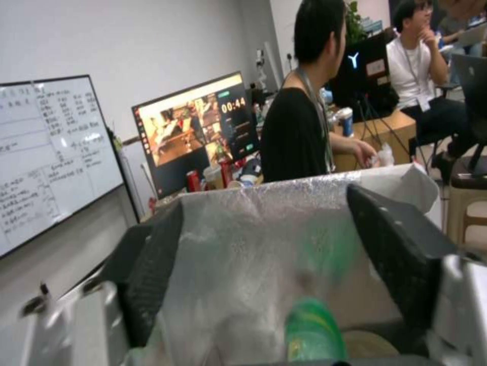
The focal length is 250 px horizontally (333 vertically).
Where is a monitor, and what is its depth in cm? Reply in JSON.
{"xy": [200, 126], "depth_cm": 130.3}
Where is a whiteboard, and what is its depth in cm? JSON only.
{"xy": [58, 161], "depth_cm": 208.9}
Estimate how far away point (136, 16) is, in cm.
317.0
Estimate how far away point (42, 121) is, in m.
2.010
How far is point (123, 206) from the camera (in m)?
2.868
